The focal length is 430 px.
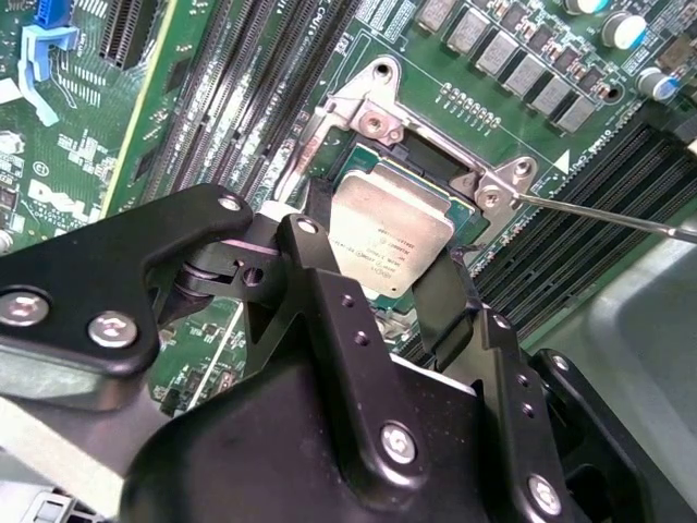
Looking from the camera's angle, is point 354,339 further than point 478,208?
No

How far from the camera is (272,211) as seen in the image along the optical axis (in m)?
0.123

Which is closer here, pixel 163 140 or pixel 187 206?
pixel 187 206

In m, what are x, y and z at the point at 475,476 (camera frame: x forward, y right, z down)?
(0.073, 0.022, 0.037)

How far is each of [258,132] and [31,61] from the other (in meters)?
0.062

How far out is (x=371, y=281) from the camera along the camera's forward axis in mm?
154

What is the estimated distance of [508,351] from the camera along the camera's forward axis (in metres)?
0.104

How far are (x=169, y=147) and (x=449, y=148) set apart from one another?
89 millimetres

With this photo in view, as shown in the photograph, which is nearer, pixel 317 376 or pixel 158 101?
pixel 317 376

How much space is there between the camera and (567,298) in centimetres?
17.1

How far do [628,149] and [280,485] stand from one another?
140 mm

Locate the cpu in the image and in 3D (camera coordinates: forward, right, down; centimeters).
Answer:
[382,231], at (14.3, 1.2, -0.9)

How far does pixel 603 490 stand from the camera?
9.0cm

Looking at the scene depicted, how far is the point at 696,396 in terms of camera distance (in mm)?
129

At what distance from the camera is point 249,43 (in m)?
0.121

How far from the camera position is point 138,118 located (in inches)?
4.06

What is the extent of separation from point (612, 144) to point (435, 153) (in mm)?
57

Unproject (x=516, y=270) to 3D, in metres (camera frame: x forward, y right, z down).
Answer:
(0.164, 0.065, 0.004)
